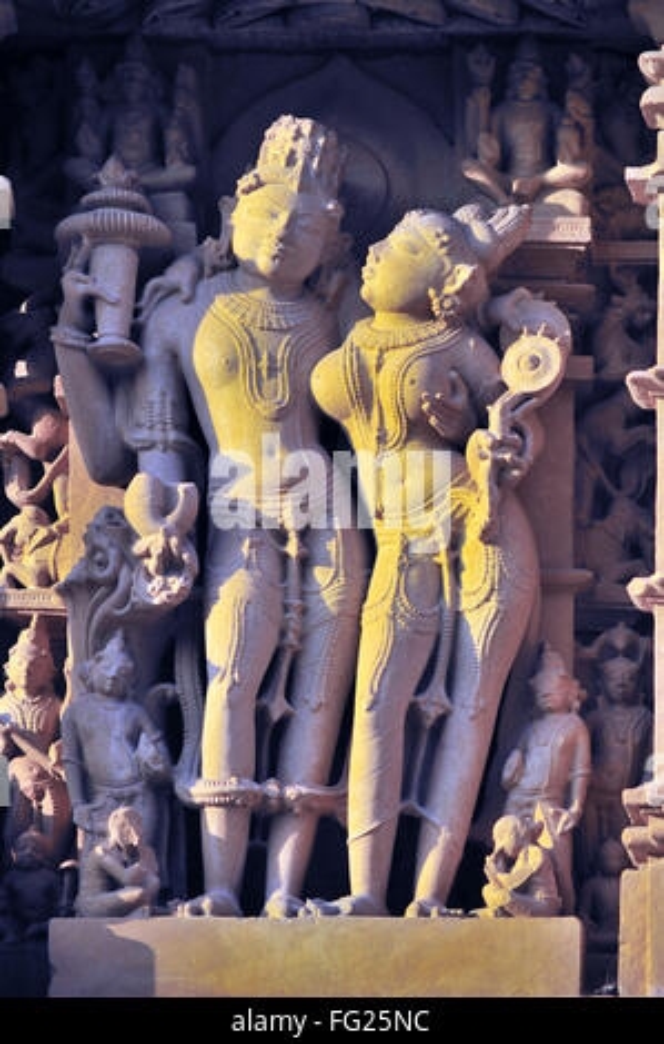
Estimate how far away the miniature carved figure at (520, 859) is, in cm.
1480.5
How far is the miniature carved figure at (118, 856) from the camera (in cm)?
1481.2
